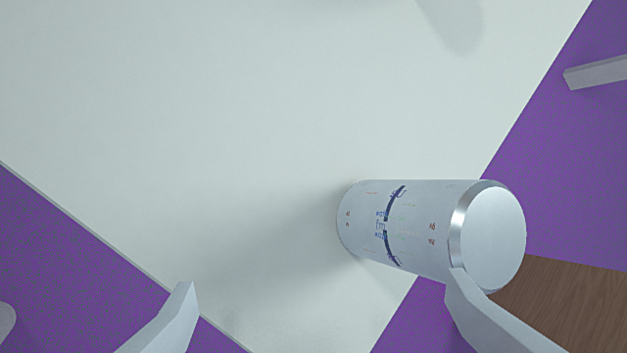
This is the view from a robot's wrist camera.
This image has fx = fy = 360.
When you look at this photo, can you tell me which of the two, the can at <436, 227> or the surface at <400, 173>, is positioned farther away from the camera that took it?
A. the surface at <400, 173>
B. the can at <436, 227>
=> A
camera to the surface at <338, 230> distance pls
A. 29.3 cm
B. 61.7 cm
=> A
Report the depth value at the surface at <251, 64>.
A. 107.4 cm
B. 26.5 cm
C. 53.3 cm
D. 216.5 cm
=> B
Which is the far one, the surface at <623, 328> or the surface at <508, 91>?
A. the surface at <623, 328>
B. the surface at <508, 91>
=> A
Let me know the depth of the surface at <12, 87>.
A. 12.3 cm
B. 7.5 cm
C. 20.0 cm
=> C
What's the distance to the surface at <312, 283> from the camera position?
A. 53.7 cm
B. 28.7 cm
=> B
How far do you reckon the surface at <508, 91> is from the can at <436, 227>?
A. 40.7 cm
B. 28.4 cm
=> B
